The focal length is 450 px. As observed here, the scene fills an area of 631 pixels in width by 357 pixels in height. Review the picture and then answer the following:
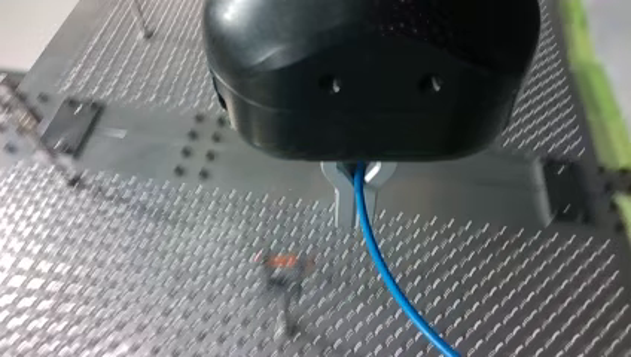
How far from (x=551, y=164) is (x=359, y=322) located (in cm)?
33.4

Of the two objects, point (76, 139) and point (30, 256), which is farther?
point (76, 139)

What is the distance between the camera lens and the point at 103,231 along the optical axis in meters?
0.503

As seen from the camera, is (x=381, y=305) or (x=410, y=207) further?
(x=410, y=207)

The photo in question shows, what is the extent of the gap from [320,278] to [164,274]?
165mm

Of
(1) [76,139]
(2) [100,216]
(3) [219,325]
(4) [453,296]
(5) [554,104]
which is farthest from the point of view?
(5) [554,104]

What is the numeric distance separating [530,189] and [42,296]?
22.19 inches

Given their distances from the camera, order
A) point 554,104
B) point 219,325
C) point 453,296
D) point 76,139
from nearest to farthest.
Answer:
point 219,325
point 453,296
point 76,139
point 554,104

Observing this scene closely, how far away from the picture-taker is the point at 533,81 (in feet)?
2.224

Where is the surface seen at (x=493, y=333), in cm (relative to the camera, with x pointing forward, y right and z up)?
(46.3, 17.7, -14.8)

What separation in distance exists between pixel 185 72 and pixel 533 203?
0.500 meters

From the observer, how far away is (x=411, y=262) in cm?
50.1

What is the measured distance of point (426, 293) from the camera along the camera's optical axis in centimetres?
48.5

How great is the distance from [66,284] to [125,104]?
256 mm

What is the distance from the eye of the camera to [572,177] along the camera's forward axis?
580 millimetres

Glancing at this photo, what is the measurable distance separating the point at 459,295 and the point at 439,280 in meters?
0.024

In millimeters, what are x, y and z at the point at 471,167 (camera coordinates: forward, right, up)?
(580, 194, 27)

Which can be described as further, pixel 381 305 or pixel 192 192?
pixel 192 192

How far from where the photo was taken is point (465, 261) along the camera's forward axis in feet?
1.661

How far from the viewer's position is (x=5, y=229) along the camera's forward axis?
49.8cm

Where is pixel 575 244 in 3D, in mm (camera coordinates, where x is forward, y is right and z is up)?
(526, 296, -65)

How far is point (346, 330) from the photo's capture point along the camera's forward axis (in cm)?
45.5

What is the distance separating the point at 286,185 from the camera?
0.550 m
